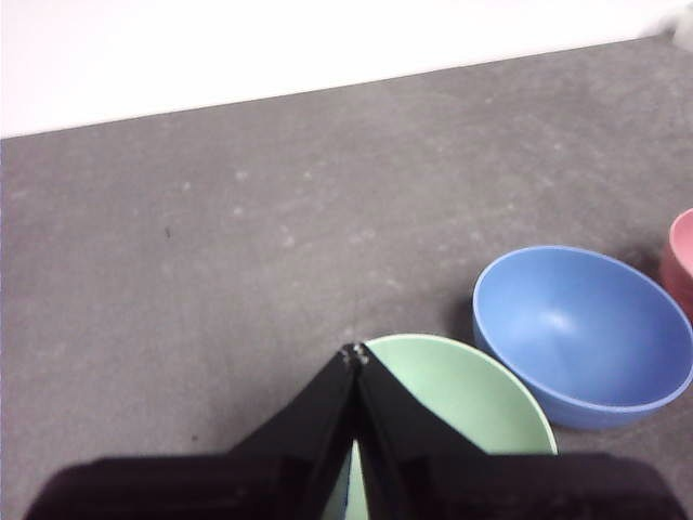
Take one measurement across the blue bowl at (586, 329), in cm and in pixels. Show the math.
Real size ≈ 15.1 cm
Edges: (507, 253), (659, 408)
Apparent size = √((659 - 507)² + (408 - 253)²) = 217 px
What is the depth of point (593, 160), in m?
0.61
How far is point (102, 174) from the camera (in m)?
0.60
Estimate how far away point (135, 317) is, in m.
0.44
